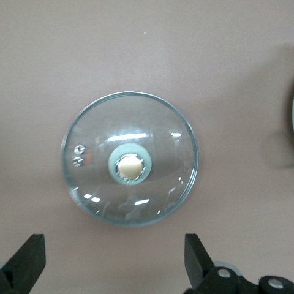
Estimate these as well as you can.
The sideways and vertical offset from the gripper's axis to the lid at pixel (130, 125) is 9 millimetres to the right and 81 millimetres up.
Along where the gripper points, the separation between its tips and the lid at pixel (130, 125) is 258 millimetres.
